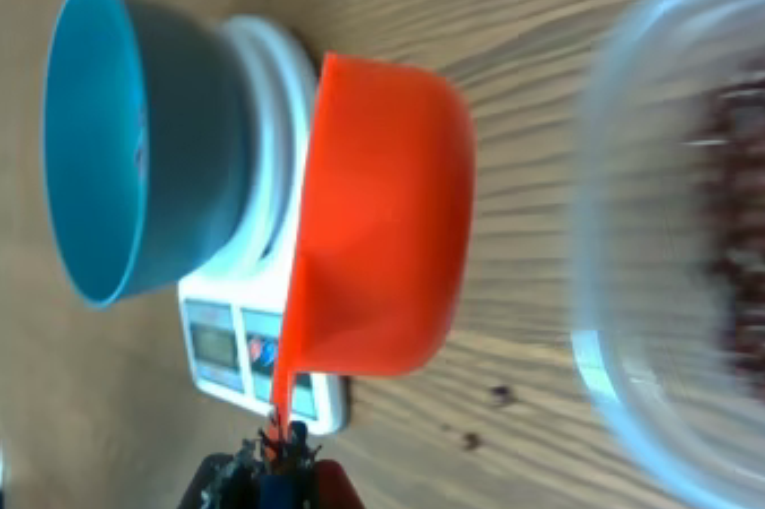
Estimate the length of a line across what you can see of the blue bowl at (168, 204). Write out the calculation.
True span ≈ 13.3 cm
Opposite edges: (144, 1), (144, 290)
Span in the image = 290 - 1 = 289 px
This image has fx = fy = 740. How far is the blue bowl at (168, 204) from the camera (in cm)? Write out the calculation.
Depth = focal length * true span / span in the image = 740 * 13.3 / 289 = 34.1 cm
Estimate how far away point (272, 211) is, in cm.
36.2
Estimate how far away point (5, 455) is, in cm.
107.8
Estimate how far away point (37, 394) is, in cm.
90.5
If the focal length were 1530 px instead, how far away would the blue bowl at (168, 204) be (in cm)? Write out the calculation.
Depth = focal length * true span / span in the image = 1530 * 13.3 / 289 = 70.4 cm
